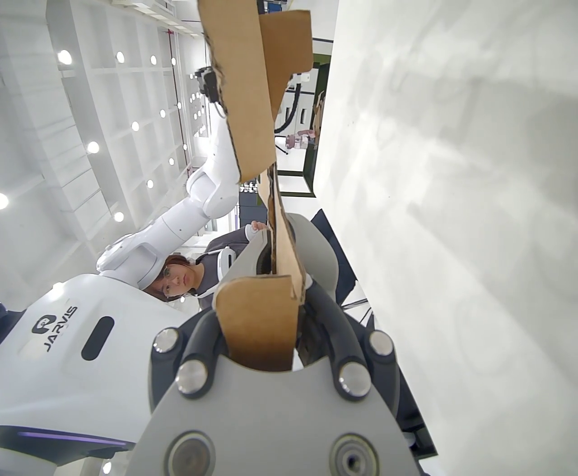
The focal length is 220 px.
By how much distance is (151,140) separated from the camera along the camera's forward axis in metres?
5.70

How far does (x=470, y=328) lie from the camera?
0.18 meters

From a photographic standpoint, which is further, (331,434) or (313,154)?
(313,154)

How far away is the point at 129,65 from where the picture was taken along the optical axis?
15.315 feet

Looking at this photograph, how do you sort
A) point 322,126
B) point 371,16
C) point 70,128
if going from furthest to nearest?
1. point 70,128
2. point 322,126
3. point 371,16

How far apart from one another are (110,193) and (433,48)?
606.4 centimetres

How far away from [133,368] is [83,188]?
5369mm

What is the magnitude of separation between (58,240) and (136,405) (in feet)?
17.11

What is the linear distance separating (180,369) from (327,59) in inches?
40.52

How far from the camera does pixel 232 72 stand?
72 mm

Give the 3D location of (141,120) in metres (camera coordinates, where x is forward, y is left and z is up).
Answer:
(5.291, 3.548, 2.636)

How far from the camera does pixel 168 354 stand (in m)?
0.07

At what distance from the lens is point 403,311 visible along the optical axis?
0.28 metres

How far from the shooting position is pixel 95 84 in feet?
12.94

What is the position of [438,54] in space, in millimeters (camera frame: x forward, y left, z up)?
(213, -169, 183)

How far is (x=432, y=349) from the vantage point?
0.755 feet

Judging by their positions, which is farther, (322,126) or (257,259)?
(322,126)

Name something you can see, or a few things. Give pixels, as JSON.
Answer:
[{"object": "carton", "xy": [239, 90]}]
